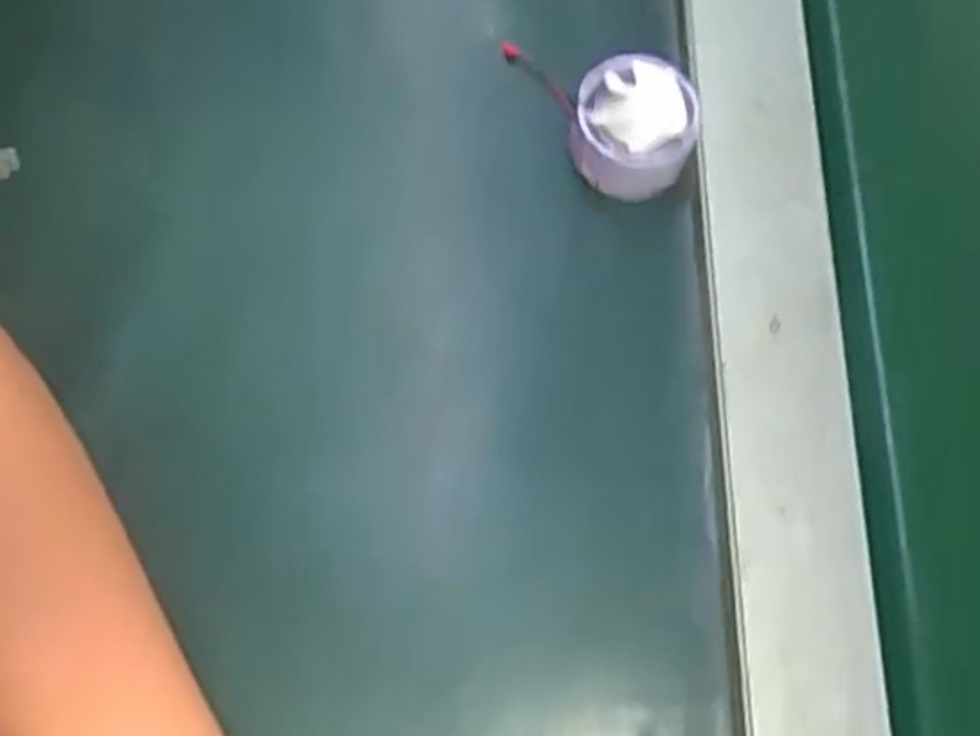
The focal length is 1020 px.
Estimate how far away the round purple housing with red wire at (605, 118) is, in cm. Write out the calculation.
Edges: (500, 44), (678, 183)
Physical span ≈ 9.1 cm
Span in the image = √((678 - 500)² + (183 - 44)²) = 226 px
Depth = focal length · physical span / span in the image = 1020 · 9.1 / 226 = 41.1 cm
